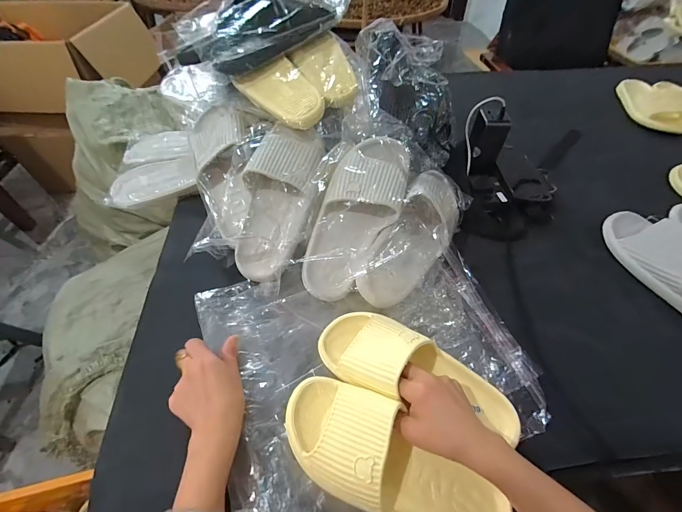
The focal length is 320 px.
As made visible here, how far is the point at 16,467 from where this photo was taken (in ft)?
3.243

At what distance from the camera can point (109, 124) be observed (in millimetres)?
969

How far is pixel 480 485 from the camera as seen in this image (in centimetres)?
33.4

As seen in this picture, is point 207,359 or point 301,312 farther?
point 301,312

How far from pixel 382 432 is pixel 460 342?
0.174 m

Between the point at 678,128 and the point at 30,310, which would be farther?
the point at 30,310

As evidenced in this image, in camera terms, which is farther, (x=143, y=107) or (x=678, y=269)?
(x=143, y=107)

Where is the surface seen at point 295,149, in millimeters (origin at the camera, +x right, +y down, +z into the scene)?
(-75, -176, 527)

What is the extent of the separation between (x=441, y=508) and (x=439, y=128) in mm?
592

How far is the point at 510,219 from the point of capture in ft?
1.881

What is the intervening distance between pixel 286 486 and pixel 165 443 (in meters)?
0.179

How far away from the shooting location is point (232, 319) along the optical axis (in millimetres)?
458

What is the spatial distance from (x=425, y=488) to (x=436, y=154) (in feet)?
1.766

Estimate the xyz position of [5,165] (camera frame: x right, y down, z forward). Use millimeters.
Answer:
(-2040, -551, 1949)

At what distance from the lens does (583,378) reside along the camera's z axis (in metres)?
0.496

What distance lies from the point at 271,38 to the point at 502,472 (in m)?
0.708

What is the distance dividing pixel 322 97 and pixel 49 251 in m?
1.896

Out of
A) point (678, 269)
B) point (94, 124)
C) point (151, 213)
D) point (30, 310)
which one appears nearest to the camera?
point (678, 269)

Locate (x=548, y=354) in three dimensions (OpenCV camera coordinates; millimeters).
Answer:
(343, 163, 532)

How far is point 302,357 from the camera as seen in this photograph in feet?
1.419

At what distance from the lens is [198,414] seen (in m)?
0.338

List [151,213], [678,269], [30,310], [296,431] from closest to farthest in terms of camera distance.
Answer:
1. [296,431]
2. [678,269]
3. [151,213]
4. [30,310]

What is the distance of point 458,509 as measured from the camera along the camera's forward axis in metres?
0.326
